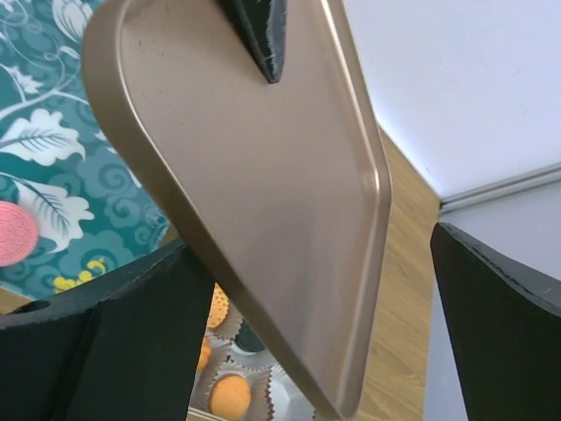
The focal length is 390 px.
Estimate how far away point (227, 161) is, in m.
0.13
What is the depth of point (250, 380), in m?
0.35
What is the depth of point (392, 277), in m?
0.61
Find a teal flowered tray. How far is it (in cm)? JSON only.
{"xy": [97, 220], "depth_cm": 30.5}
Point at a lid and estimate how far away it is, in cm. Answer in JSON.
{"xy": [266, 174], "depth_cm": 15.4}
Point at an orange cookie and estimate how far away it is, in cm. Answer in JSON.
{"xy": [231, 396], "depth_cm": 33.4}
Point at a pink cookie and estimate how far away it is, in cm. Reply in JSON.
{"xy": [18, 227], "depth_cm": 26.0}
